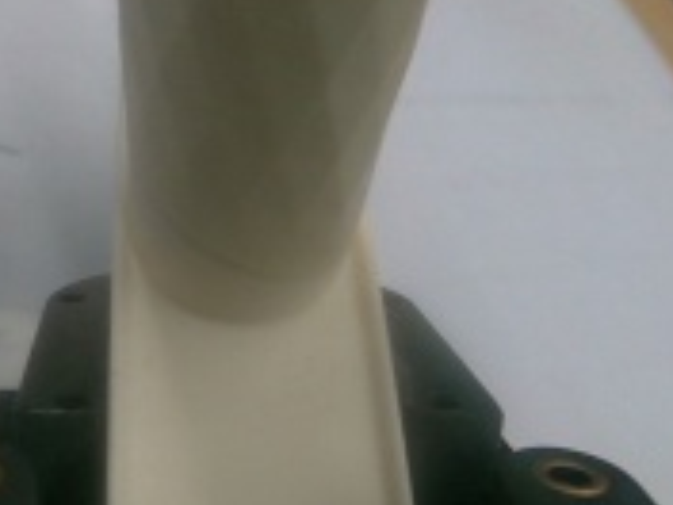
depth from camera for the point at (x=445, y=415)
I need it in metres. ~0.086 metres
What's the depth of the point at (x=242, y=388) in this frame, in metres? ~0.084 metres
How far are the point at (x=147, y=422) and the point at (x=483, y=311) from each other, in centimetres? ~15.0 centimetres
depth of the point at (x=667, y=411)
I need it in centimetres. ~23.7 centimetres
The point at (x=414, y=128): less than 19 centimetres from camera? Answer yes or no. no
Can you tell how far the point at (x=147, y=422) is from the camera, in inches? ~3.1 inches
